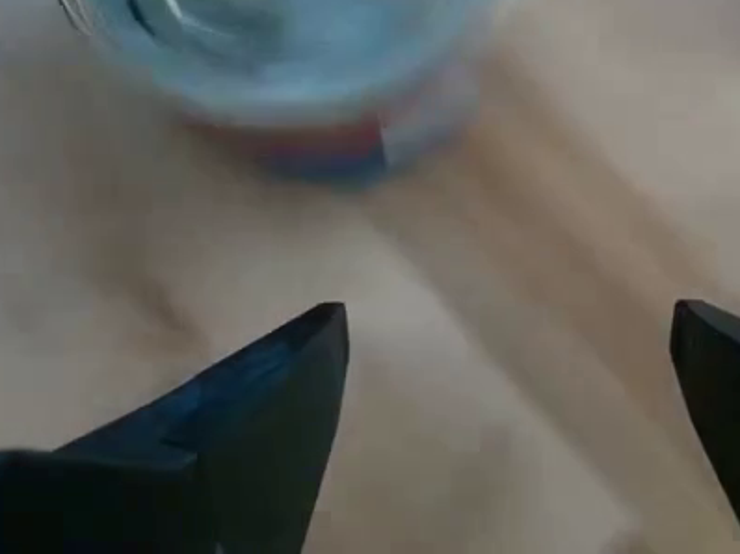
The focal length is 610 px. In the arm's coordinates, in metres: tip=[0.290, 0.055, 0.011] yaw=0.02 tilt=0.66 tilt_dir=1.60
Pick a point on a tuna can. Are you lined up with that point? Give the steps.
Tuna can: at (294, 4)
Spot straight below the gripper: (511, 341)
Gap right in the picture ≈ -0.041 m
Gap up in the picture ≈ 0.055 m
Picture right, in the arm's axes = (cos(yaw), sin(yaw)) = (cos(0.02), sin(0.02)) = (1.000, 0.020)
Picture up, in the arm's axes = (-sin(yaw), cos(yaw)) = (-0.020, 1.000)
Move = gap right × picture right + gap up × picture up = -0.041 × (1.000, 0.020) + 0.055 × (-0.020, 1.000) = (-0.042, 0.054) m
Target = tip + move = (0.290, 0.055) + (-0.042, 0.054) = (0.248, 0.109) m
Distance to move = √((-0.042)² + 0.054²) = 0.068 m
Lined up (within 0.02 m)? 0.068 ≥ 0.02, so no
